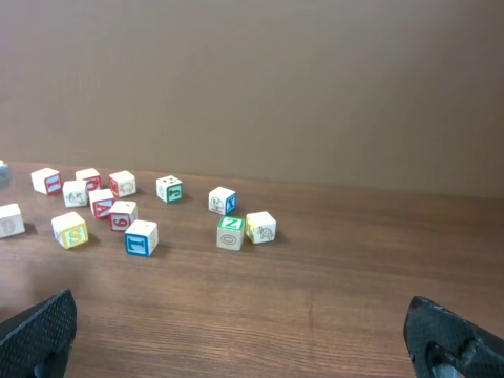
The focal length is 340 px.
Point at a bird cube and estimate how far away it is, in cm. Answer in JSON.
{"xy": [70, 231], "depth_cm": 41.3}
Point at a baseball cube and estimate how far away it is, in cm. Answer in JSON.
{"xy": [47, 182], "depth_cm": 53.5}
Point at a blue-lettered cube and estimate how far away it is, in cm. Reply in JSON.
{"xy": [141, 237], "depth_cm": 40.4}
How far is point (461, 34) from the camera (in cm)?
52.2
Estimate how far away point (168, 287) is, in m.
0.368
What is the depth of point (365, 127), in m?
0.592
